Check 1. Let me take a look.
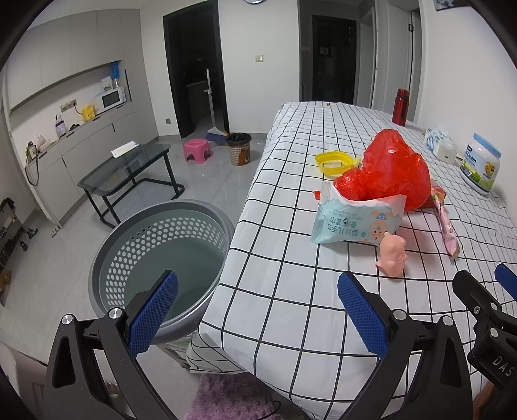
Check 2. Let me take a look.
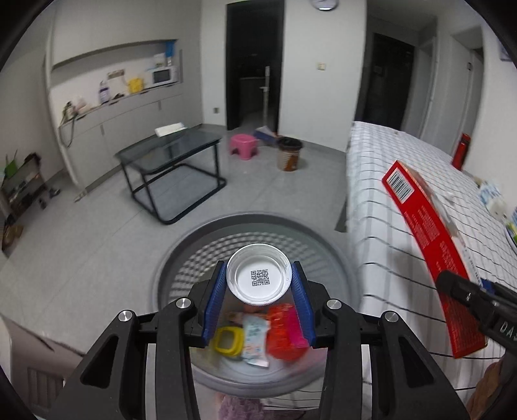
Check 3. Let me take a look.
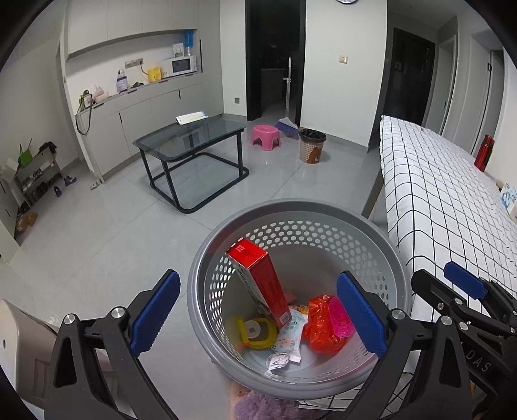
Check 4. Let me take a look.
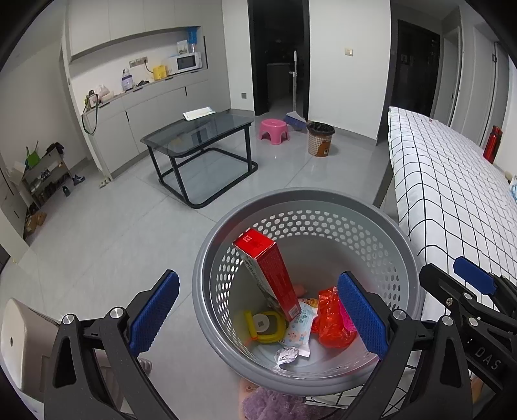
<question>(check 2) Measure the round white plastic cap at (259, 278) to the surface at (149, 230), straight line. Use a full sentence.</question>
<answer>The vector from the round white plastic cap at (259, 278) to the surface at (149, 230) has a length of 1345 mm.</answer>
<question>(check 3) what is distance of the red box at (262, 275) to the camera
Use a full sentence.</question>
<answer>The camera sees the red box at (262, 275) at a depth of 256 mm.</answer>
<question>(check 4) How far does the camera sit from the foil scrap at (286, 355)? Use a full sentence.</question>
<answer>The camera's distance to the foil scrap at (286, 355) comes out to 304 mm.</answer>
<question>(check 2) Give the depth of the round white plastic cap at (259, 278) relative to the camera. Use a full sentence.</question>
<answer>Seen from the camera, the round white plastic cap at (259, 278) lies at a depth of 124 mm.</answer>
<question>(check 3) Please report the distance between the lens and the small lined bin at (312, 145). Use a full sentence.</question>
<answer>The picture puts the small lined bin at (312, 145) at a depth of 1658 mm.</answer>
